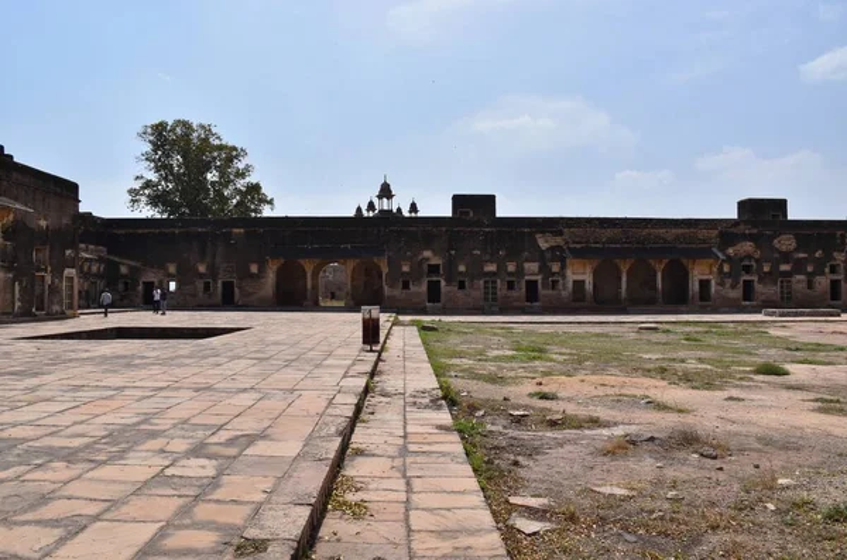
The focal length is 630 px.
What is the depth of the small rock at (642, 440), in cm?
534.4
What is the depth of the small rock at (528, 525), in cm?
340.4
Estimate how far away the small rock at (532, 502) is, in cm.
378.7
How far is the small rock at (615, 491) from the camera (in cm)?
402.0
